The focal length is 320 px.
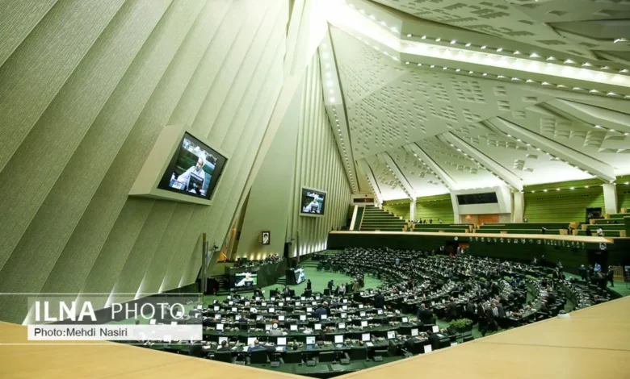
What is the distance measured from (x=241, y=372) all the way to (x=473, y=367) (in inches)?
42.3

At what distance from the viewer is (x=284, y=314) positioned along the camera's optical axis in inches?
391

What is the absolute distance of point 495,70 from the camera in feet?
45.0

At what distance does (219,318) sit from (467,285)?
1063 centimetres

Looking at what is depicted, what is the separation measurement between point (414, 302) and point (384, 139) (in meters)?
17.2

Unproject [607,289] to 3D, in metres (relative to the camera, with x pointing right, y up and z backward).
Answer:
(9.90, -3.40, -10.77)

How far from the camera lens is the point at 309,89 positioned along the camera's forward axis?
2459 centimetres

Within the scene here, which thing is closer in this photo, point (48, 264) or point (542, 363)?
point (542, 363)

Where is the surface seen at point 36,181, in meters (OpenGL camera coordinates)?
(-5.10, 0.14, -5.84)

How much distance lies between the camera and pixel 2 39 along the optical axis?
4.52 meters

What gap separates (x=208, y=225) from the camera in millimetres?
13906

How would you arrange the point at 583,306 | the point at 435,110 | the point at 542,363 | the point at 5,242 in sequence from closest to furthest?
the point at 542,363
the point at 5,242
the point at 583,306
the point at 435,110

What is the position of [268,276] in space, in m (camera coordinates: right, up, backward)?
(-2.80, -5.28, -19.20)

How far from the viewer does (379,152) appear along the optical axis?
29641mm

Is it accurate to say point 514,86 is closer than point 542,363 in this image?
No

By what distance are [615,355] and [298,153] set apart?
73.6 ft

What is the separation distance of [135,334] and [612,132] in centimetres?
2020

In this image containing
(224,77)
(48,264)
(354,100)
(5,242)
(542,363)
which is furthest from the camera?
(354,100)

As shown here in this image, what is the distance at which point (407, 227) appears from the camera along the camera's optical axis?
32125 mm

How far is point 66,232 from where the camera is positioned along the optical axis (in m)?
6.78

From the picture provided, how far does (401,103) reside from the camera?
831 inches

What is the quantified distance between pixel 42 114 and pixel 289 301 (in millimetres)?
9235

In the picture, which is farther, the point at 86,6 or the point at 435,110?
the point at 435,110
